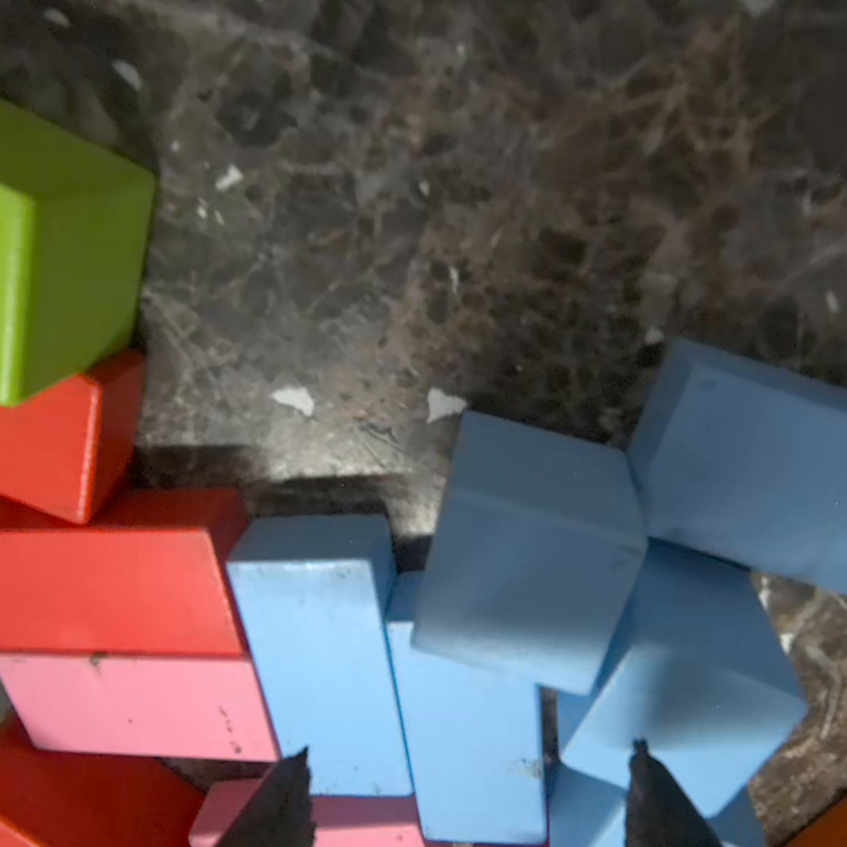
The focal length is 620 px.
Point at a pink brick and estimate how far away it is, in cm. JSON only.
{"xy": [94, 702], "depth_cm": 13.6}
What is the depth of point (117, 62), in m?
0.097
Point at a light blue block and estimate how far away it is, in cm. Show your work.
Pixel: (540, 541)
Edge pixels: (437, 530), (632, 580)
Apparent size = √((632 − 437)² + (580 − 530)²) = 201 px
Real size ≈ 2.9 cm
Distance from the camera = focal length × real size ÷ apparent size = 620 × 2.9 ÷ 201 = 8.9 cm
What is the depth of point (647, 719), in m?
0.101
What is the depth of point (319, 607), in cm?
11.8
